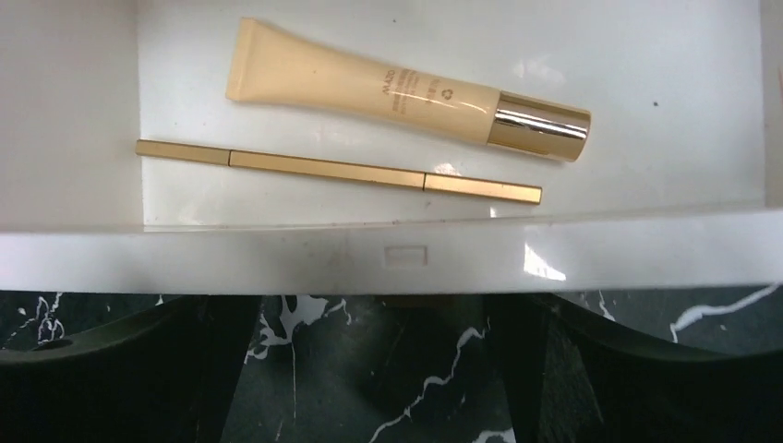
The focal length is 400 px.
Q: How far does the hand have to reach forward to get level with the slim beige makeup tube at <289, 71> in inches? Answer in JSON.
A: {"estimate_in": 2.1}
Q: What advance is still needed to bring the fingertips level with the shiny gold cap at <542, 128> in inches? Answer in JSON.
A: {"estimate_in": 1.0}
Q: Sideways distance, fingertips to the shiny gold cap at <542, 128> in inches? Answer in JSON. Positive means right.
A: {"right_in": 2.3}
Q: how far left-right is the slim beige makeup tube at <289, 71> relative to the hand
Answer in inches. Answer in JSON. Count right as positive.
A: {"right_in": -1.1}
